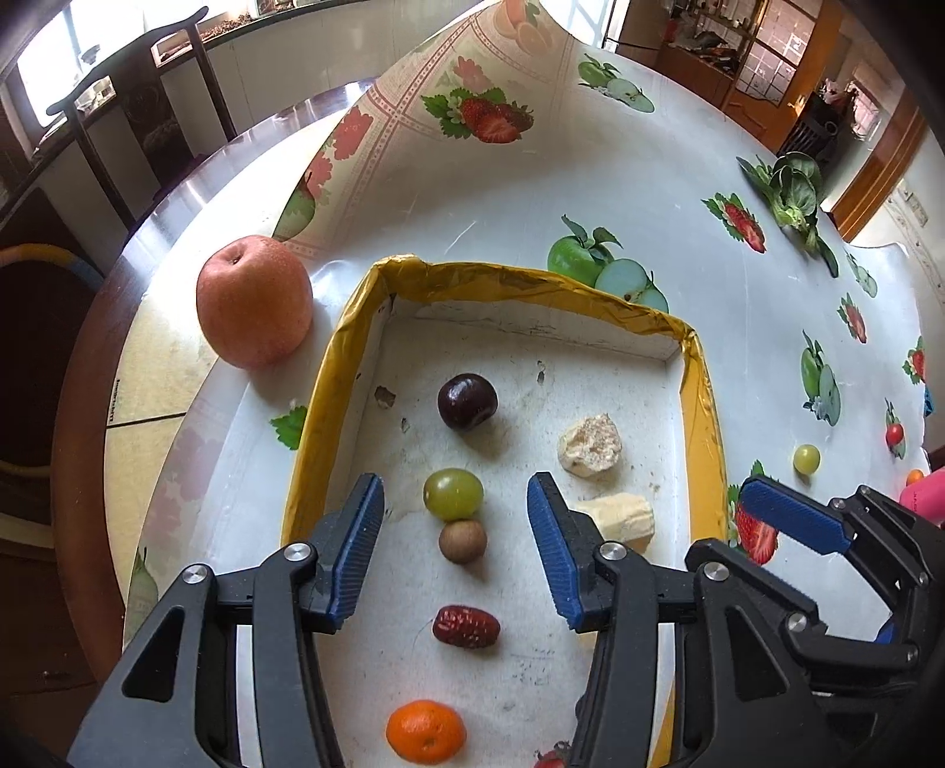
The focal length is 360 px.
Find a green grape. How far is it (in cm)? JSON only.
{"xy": [450, 491], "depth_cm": 15.2}
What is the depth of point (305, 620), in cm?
6.1
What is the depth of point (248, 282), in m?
0.150
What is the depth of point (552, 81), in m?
0.247
